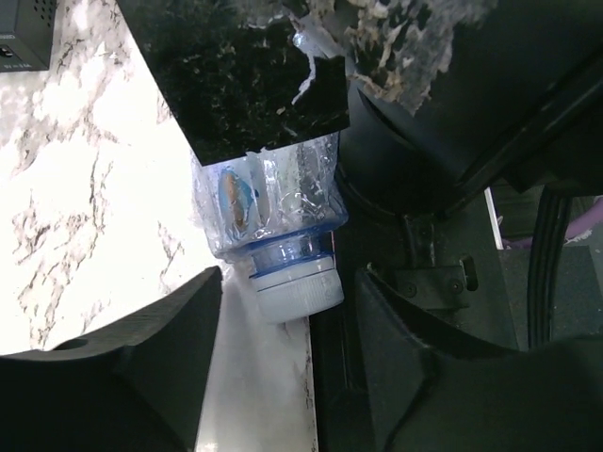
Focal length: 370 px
<question>I need to know which is nearer the camera, the point at (195,151) or the point at (279,181).</question>
<answer>point at (195,151)</answer>
<question>The point at (276,311) closer than the point at (194,131)?</question>
<answer>no</answer>
<question>Quick one: depth of the point at (69,68), in centimetres? Leave out the unit.</question>
<answer>19.1</answer>
